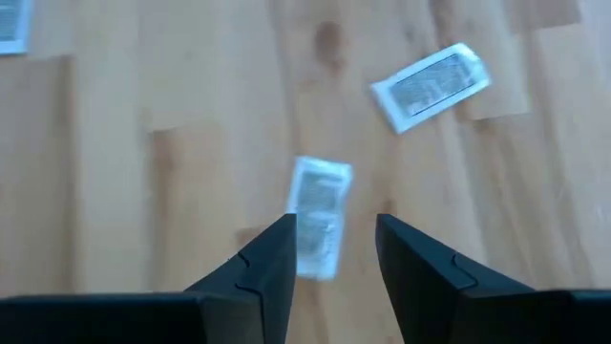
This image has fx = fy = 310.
Ignoring sideways offset, the small flat white-and-grey square packet is ahead of the fingertips along the gripper's axis by 5.2 centimetres.
The TCP must translate sideways to align with the small flat white-and-grey square packet, by 0.7 centimetres to the left.
